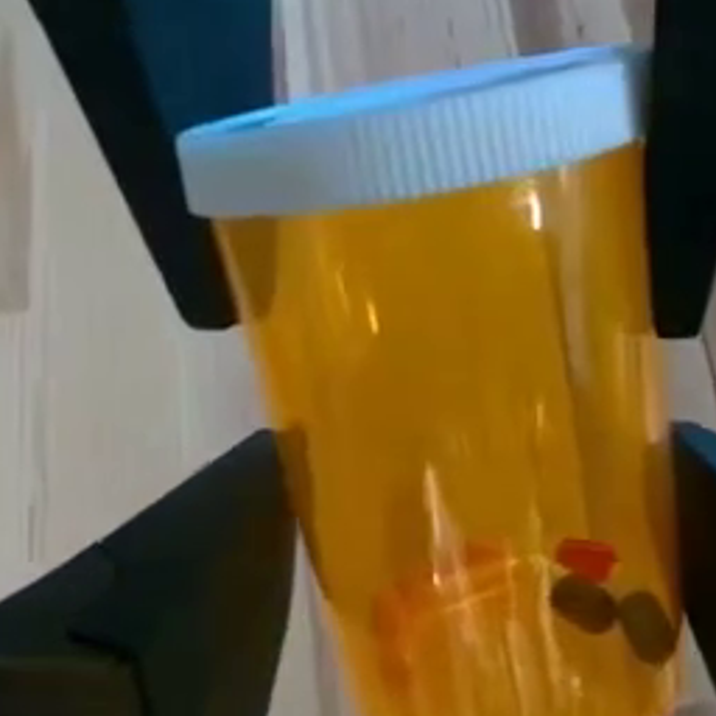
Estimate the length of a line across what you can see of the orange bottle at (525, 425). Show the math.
True span ~ 3.8 cm
Opposite edges: (287, 468), (658, 402)
Span in the image = sqrt((658 - 287)**2 + (468 - 402)**2) = 377 px
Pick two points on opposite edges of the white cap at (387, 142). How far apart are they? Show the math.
True span ~ 4.1 cm
Opposite edges: (185, 180), (639, 95)
Span in the image = sqrt((639 - 185)**2 + (180 - 95)**2) = 462 px
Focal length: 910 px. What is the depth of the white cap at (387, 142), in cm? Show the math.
Distance = focal length * true span / span in the image = 910 * 4.1 / 462 = 8.1 cm
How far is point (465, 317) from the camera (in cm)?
8.1
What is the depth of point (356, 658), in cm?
9.6
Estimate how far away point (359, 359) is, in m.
0.083
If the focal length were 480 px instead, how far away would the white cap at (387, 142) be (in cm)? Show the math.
Distance = focal length * true span / span in the image = 480 * 4.1 / 462 = 4.3 cm
